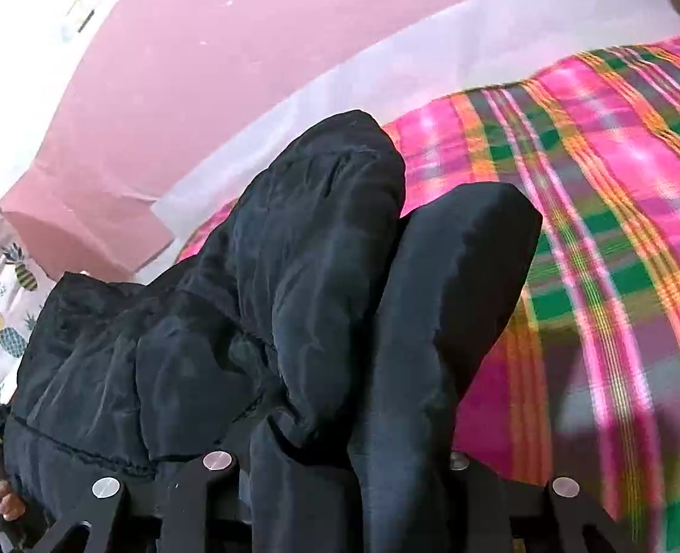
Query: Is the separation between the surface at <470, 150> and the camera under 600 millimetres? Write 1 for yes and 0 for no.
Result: 1
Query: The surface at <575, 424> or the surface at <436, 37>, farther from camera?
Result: surface at <436, 37>
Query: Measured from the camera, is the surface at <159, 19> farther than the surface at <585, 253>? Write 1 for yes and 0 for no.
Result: 1
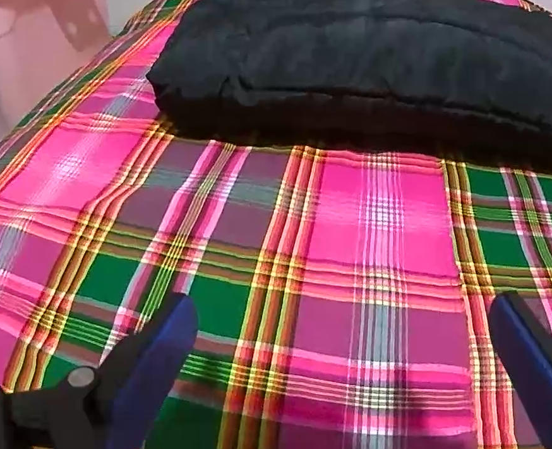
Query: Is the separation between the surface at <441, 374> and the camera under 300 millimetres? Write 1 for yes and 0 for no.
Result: 1
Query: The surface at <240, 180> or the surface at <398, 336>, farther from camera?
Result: surface at <240, 180>
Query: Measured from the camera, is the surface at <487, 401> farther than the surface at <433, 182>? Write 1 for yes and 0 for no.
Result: 0
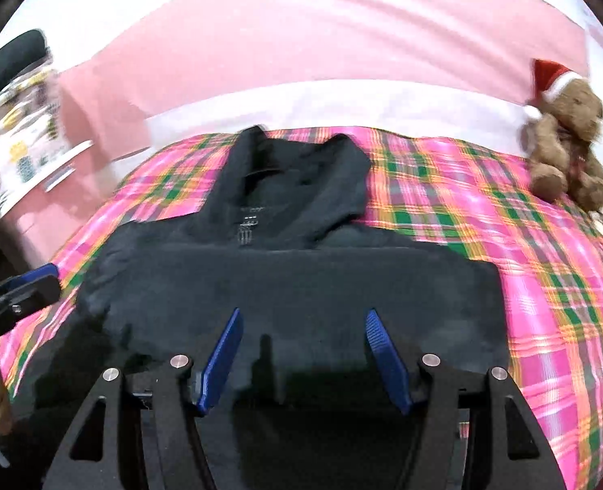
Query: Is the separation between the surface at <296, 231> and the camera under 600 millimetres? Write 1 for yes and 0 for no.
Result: 1
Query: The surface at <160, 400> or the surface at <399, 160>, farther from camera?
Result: surface at <399, 160>
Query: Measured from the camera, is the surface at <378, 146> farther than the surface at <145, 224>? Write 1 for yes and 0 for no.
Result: 1
